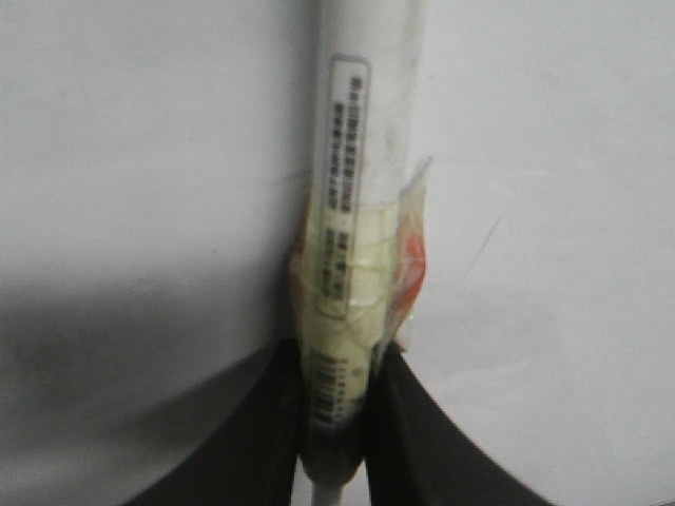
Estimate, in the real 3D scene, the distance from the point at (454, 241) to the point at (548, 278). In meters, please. About 0.03 m.
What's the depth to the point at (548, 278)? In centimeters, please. About 13 cm.
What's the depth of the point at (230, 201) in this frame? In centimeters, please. About 10 cm.
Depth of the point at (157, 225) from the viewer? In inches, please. About 4 in.
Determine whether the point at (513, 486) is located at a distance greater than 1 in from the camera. Yes.
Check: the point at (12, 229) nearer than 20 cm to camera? Yes.
